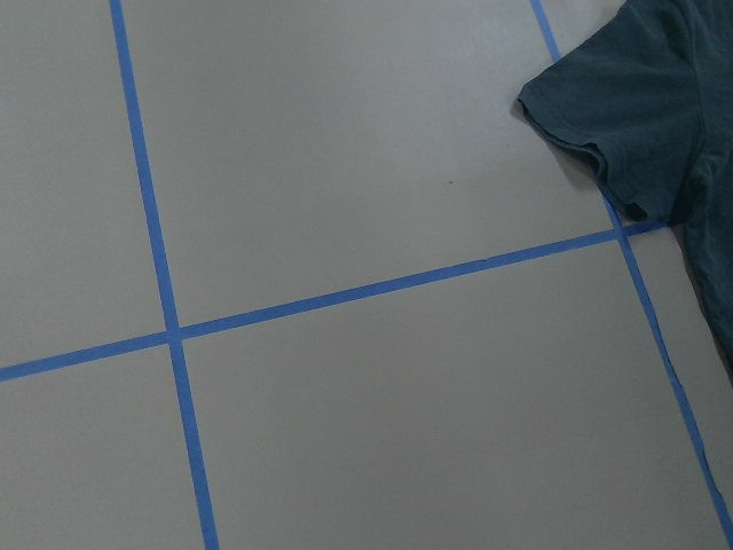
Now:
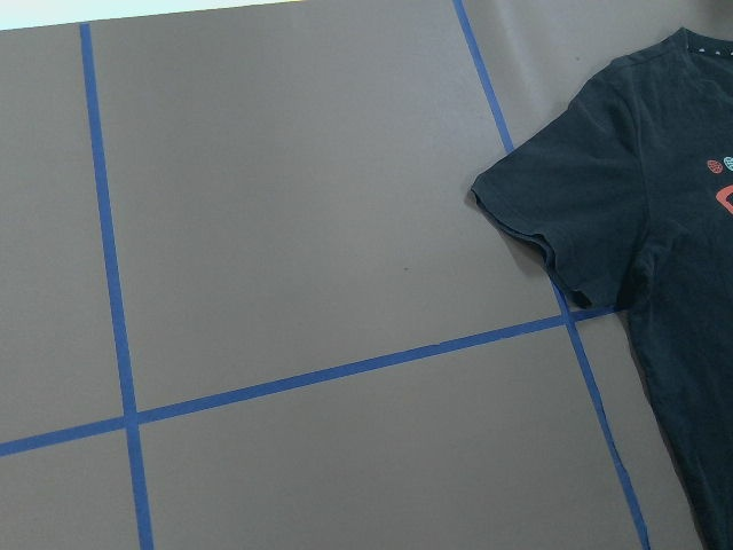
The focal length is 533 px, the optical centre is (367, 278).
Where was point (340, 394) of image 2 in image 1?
[386, 310]
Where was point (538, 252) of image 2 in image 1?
[589, 164]
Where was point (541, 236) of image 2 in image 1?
[593, 145]
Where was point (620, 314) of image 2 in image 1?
[674, 228]
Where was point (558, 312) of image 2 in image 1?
[610, 226]
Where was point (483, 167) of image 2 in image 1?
[529, 77]
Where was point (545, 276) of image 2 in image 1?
[596, 190]
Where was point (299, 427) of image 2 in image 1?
[345, 343]
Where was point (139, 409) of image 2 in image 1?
[181, 325]
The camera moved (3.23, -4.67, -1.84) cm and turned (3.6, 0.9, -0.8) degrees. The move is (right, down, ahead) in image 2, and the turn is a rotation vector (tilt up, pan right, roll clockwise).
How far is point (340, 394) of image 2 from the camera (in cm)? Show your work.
Same point in image 1: (386, 310)
Lens distortion: small
Without the rotation = (386, 310) rotated by (-3.6, -0.9, 0.8) degrees = (377, 344)
Shift in y = 344 - 394 = -50 px
Pixels from centre = 344 - 278 = 66 px
Depth = (focal length · move down - pixels from centre · move ahead) / shift = (533 · (-4.67) - 66 · (-1.84)) / (-50) = (-2489.11 - (-121.44)) / (-50) = -2367.67 / (-50) = 47.4 cm
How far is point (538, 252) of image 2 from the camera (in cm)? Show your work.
Same point in image 1: (589, 164)
Lens distortion: small
Without the rotation = (589, 164) rotated by (-3.6, -0.9, 0.8) degrees = (578, 202)
Shift in y = 202 - 252 = -50 px
Pixels from centre = 202 - 278 = -76 px
Depth = (focal length · move down - pixels from centre · move ahead) / shift = (533 · (-4.67) - (-76) · (-1.84)) / (-50) = (-2489.11 - 139.84) / (-50) = -2628.95 / (-50) = 52.6 cm
